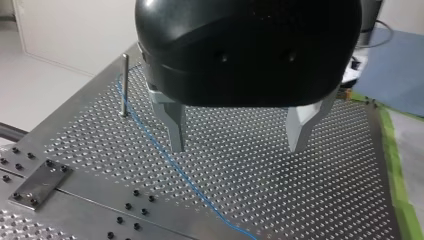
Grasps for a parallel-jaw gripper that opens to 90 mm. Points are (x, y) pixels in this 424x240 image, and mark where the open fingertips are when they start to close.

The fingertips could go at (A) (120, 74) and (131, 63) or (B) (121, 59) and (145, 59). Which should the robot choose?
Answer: A

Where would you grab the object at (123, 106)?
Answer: [[113, 69], [138, 67]]

